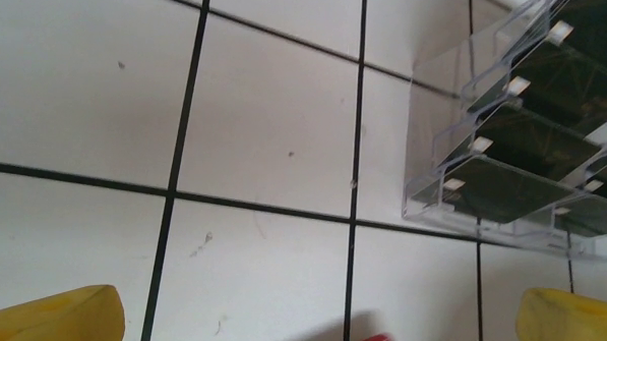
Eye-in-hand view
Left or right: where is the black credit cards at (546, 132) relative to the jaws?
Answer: right
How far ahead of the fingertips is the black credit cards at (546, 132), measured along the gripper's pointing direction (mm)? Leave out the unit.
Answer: 134
